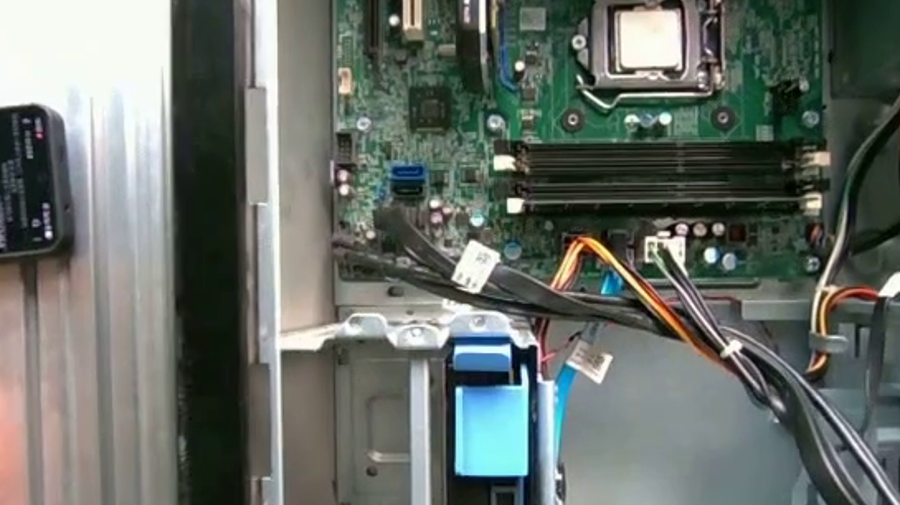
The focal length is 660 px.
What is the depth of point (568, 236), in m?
0.31
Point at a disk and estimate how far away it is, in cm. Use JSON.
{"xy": [491, 423], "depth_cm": 18.9}
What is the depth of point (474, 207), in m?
0.33
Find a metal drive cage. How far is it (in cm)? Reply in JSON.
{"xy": [421, 464], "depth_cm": 19.2}
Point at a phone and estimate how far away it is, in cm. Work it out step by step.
Position in the image: (12, 184)
Edges: (2, 108), (16, 257)
Size in the image = sqrt((16 - 2)^2 + (257 - 108)^2) = 150 px
Real size ≈ 7.9 cm
Depth = focal length * real size / size in the image = 660 * 7.9 / 150 = 34.8 cm
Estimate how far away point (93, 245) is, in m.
0.35
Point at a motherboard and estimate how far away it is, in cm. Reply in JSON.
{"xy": [616, 109], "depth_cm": 32.6}
